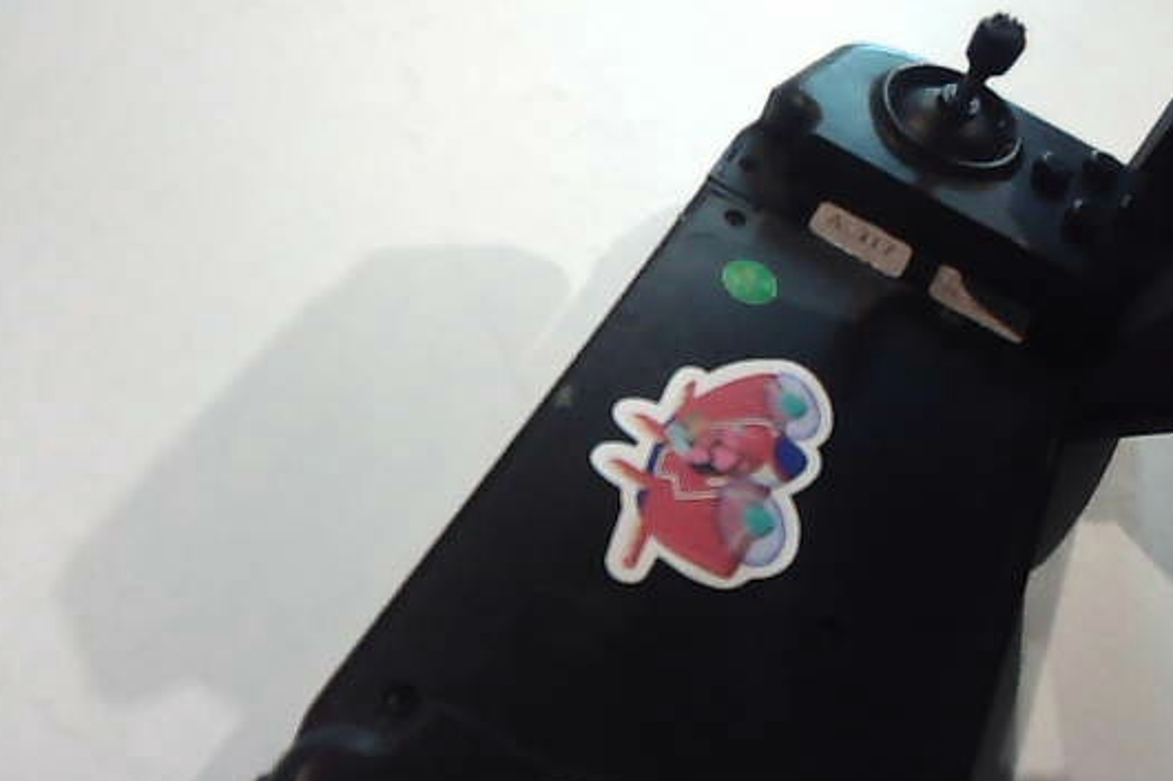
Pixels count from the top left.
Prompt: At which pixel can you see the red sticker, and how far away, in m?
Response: <713, 472>, 0.152 meters

